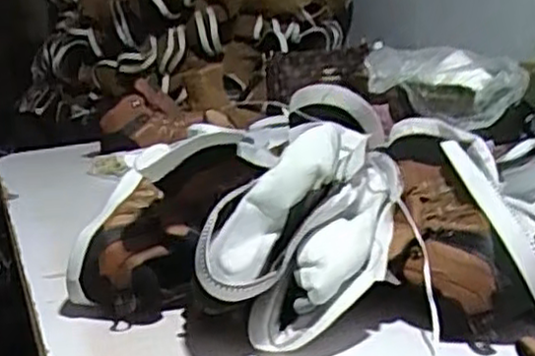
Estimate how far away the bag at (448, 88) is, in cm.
139.7
